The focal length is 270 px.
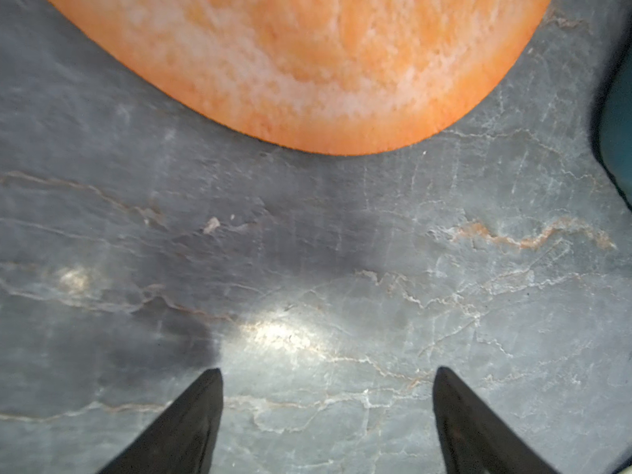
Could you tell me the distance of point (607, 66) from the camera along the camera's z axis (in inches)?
5.82

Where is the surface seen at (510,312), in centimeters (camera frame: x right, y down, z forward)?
(12.7, 4.6, 17.2)

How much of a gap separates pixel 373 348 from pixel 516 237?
0.106 meters

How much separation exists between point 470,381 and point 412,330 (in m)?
0.073

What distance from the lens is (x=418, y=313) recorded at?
0.141m

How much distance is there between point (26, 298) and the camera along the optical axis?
80 millimetres

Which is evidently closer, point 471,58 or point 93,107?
point 93,107

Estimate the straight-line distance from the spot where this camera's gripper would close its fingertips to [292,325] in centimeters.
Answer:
2.6

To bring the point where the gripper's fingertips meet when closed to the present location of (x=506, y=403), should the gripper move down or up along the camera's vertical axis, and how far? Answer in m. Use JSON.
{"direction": "down", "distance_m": 0.067}

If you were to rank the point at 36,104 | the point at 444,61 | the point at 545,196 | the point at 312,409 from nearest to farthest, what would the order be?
the point at 36,104 → the point at 444,61 → the point at 312,409 → the point at 545,196

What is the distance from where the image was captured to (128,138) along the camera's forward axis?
79 mm

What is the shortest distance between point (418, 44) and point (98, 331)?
0.145m

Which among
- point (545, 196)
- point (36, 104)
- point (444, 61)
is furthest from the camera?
point (545, 196)

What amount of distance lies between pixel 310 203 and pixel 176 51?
59mm

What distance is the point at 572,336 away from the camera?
0.699 ft

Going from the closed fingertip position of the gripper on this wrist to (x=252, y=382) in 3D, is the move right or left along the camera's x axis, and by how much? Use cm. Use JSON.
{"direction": "left", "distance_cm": 2.8}

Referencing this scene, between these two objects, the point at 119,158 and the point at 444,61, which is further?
the point at 444,61

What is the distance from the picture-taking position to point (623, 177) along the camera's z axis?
0.534ft

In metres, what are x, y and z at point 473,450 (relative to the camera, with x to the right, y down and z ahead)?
(0.042, 0.054, 0.072)

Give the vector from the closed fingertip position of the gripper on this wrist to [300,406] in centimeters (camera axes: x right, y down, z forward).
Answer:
(-0.9, 2.6, 3.2)

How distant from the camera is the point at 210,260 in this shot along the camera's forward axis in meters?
0.096

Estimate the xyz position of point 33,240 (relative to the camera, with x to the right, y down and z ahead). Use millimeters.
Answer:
(-81, 1, 77)

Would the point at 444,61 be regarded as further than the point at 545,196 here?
No

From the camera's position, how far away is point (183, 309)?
0.097 m

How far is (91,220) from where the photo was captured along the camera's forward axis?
0.080m

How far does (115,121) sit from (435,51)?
0.111 metres
